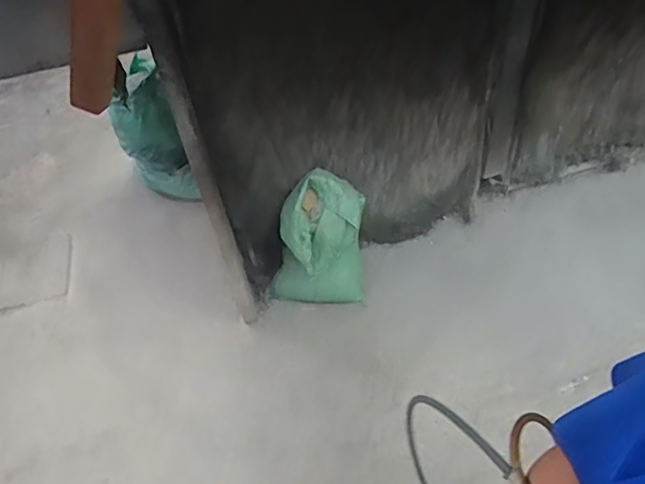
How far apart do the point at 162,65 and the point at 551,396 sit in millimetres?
1453

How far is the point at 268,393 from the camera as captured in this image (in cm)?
171.9

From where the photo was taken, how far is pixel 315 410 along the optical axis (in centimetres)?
168.4

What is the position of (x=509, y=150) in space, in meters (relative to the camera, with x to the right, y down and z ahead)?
(0.694, -0.340, 1.950)

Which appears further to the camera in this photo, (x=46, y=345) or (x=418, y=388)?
(x=46, y=345)

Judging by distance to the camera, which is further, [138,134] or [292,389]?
[138,134]

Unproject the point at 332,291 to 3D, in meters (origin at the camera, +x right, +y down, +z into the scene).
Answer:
(0.037, 0.177, 1.870)

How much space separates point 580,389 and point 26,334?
6.315 ft

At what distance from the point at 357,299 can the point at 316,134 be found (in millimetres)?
584

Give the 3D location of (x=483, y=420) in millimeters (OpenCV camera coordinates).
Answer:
(492, 545, 1605)

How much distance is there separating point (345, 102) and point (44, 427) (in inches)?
55.40

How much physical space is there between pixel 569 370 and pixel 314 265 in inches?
34.52

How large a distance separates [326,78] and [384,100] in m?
0.205

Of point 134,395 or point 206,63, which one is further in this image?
point 134,395

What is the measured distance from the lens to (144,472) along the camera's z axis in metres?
1.570

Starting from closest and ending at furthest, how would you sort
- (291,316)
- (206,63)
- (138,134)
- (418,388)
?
(206,63)
(418,388)
(291,316)
(138,134)

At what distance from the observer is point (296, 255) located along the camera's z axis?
173.4cm

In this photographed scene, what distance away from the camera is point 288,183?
1812 millimetres

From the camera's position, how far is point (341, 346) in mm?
1768

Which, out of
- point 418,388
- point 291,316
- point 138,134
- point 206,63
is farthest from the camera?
point 138,134

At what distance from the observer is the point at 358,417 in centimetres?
165.2

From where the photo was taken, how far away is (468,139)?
1.861m

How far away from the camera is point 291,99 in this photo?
5.267ft
